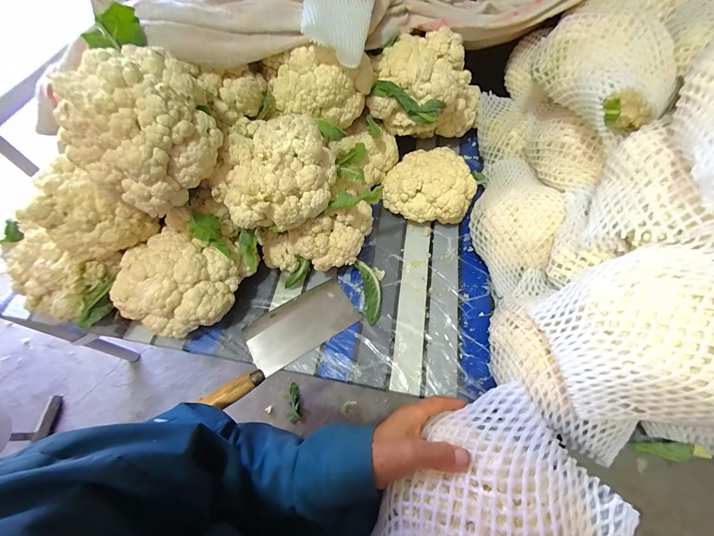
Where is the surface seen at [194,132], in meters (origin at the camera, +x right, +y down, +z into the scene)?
(-0.188, -0.156, 0.350)

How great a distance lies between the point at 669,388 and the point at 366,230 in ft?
1.388

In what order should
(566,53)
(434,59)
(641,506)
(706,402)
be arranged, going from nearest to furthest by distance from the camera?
(706,402)
(566,53)
(434,59)
(641,506)

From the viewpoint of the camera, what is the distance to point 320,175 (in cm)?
42.5

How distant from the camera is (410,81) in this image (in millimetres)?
545

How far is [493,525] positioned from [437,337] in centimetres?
26.5

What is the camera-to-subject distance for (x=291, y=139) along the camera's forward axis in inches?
16.25

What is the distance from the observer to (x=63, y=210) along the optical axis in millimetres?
381

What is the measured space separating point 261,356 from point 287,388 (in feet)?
1.272

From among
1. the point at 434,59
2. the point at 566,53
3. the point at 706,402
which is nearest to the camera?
the point at 706,402

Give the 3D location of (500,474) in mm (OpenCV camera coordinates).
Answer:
(133, 191, 280)

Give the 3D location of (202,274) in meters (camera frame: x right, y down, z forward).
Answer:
(-0.221, 0.010, 0.433)

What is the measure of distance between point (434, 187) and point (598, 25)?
0.296 meters

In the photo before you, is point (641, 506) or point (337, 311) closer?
point (337, 311)

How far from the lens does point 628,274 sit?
33.2cm

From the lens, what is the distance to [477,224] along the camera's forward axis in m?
0.532

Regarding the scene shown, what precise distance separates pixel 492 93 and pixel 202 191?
0.621 meters

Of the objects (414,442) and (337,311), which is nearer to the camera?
(414,442)

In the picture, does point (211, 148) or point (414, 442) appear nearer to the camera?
point (414, 442)

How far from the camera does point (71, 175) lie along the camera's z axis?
1.253 ft

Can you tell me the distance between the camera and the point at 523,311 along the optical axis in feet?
1.412

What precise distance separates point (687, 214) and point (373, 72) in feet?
1.641

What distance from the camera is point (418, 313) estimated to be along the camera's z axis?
52.9 cm
